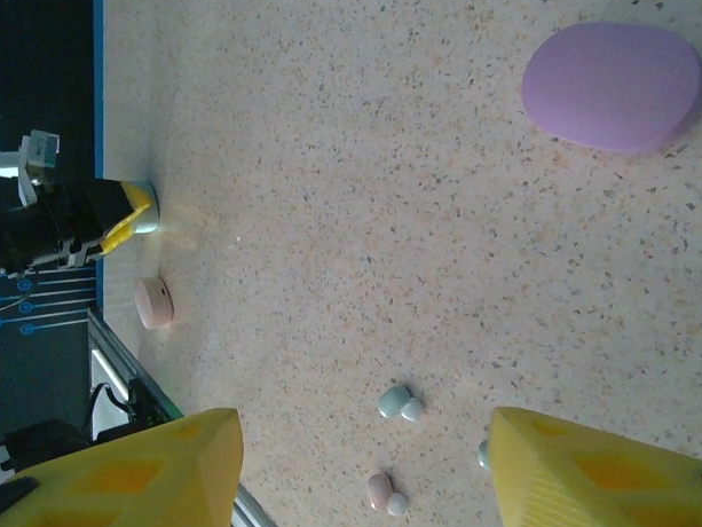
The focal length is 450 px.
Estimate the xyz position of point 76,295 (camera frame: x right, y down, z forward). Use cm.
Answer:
(-44.6, 5.1, 72.9)

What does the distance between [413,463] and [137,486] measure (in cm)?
22.4

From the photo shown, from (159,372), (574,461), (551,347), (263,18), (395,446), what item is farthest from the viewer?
(159,372)

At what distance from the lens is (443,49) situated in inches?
8.84

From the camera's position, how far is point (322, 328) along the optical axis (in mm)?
313

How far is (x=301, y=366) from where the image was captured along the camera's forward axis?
33.5 cm

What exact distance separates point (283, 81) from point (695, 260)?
0.270 metres

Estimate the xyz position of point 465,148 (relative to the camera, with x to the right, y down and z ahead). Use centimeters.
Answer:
(5.7, -5.7, 22.1)

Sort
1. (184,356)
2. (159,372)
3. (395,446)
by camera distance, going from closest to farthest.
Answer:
1. (395,446)
2. (184,356)
3. (159,372)

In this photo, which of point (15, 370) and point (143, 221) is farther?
point (15, 370)

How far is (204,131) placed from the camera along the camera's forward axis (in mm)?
410

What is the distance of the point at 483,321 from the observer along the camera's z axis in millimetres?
222

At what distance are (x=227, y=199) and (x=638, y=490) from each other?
37.3cm

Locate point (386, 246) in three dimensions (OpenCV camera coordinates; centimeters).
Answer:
(2.1, -1.0, 26.4)

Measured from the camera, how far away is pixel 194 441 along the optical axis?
7.5 cm

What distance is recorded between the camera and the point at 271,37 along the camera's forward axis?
12.85 inches

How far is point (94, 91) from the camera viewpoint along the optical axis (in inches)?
26.10

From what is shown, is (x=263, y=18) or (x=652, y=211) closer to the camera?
(x=652, y=211)

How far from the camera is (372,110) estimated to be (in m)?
0.262

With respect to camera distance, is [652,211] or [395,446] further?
[395,446]

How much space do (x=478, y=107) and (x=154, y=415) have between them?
1.710 ft

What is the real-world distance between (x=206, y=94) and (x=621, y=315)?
0.371m

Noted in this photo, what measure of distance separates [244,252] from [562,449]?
1.100 feet
